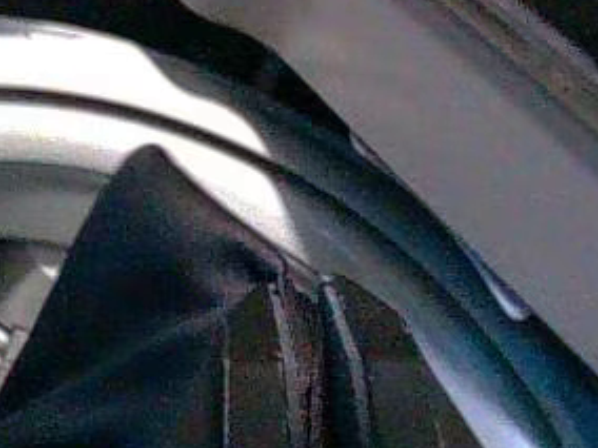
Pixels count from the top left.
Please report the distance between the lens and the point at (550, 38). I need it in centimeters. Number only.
28.3

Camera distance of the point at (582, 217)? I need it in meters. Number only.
0.281

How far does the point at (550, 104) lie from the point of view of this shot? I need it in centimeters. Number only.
28.2

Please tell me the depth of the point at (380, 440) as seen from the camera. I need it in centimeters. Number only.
7.7

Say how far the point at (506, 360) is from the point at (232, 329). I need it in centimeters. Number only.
30.4

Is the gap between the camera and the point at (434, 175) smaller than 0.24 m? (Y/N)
N

